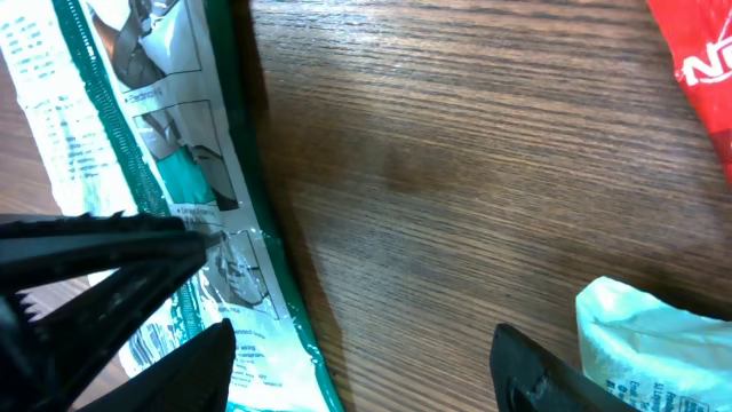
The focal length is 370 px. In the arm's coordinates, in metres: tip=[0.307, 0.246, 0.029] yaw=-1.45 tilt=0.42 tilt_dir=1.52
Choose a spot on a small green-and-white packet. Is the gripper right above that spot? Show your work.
Small green-and-white packet: at (652, 332)
Spot straight below the gripper: (409, 267)
Error right in the image: about 0.065 m
Error up in the image: about 0.007 m (as if seen from straight overhead; perspective puts the point's pixel below the landing spot)
Image right, in the arm's axes = (cos(yaw), sin(yaw)) = (cos(-1.45), sin(-1.45)) = (0.121, -0.993)
Image up, in the arm's axes = (-sin(yaw), cos(yaw)) = (0.993, 0.121)
Move = error right * image right + error up * image up = 0.065 * (0.121, -0.993) + 0.007 * (0.993, 0.121) = (0.015, -0.064) m
New position = tip + move = (0.307, 0.246) + (0.015, -0.064) = (0.322, 0.182) m
Length of the move = sqrt(0.015^2 + (-0.064)^2) = 0.066 m
Lined up (within 0.02 m)? 0.066 >= 0.02, so no
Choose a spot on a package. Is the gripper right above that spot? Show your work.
Package: at (172, 172)
Spot straight below the gripper: (409, 267)
Error right in the image: about -0.095 m
Error up in the image: about 0.027 m
Image right, in the arm's axes = (cos(yaw), sin(yaw)) = (cos(-1.45), sin(-1.45)) = (0.121, -0.993)
Image up, in the arm's axes = (-sin(yaw), cos(yaw)) = (0.993, 0.121)
Move = error right * image right + error up * image up = -0.095 * (0.121, -0.993) + 0.027 * (0.993, 0.121) = (0.015, 0.098) m
New position = tip + move = (0.307, 0.246) + (0.015, 0.098) = (0.322, 0.344) m
Length of the move = sqrt(0.015^2 + 0.098^2) = 0.099 m
Lined up (within 0.02 m)? 0.099 >= 0.02, so no
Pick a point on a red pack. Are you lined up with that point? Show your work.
Red pack: at (698, 63)
Spot straight below the gripper: (409, 267)
Error right in the image: about 0.062 m
Error up in the image: about 0.067 m
Image right, in the arm's axes = (cos(yaw), sin(yaw)) = (cos(-1.45), sin(-1.45)) = (0.121, -0.993)
Image up, in the arm's axes = (-sin(yaw), cos(yaw)) = (0.993, 0.121)
Move = error right * image right + error up * image up = 0.062 * (0.121, -0.993) + 0.067 * (0.993, 0.121) = (0.074, -0.053) m
New position = tip + move = (0.307, 0.246) + (0.074, -0.053) = (0.381, 0.193) m
Length of the move = sqrt(0.074^2 + (-0.053)^2) = 0.091 m
Lined up (within 0.02 m)? 0.091 >= 0.02, so no
